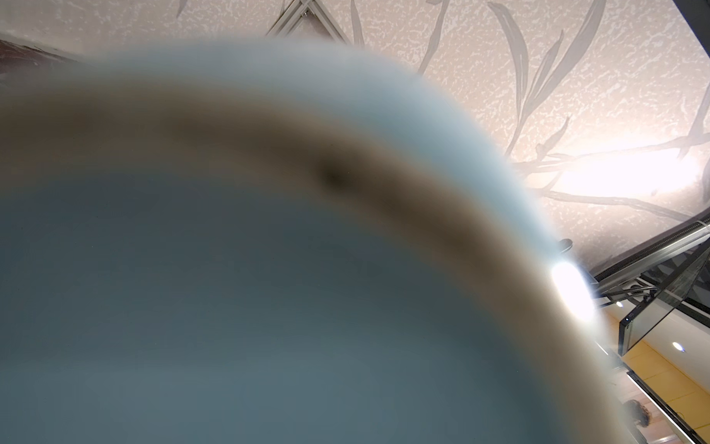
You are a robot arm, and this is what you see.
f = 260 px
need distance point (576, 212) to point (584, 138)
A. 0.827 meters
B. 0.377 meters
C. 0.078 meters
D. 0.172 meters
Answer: D
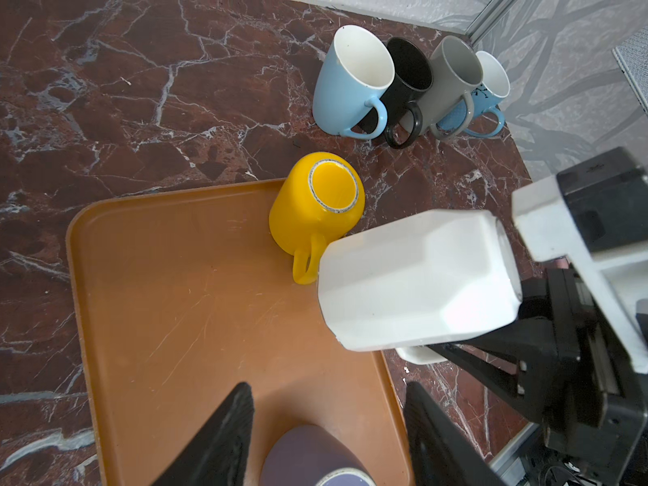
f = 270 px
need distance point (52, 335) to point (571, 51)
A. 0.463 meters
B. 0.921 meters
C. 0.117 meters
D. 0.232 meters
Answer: B
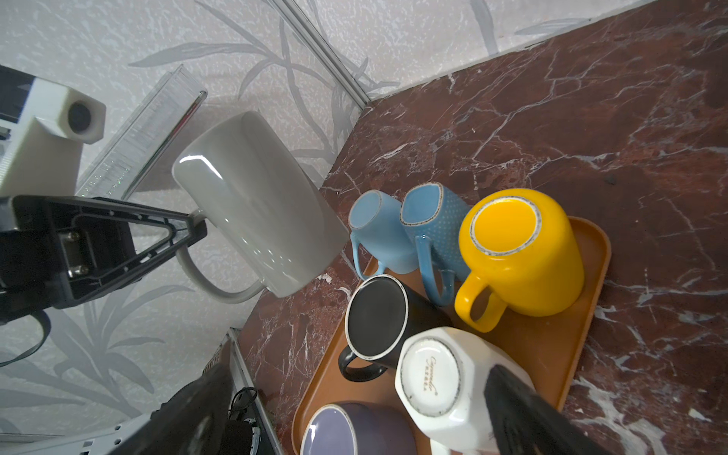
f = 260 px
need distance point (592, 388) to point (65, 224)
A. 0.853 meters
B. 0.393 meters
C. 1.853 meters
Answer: B
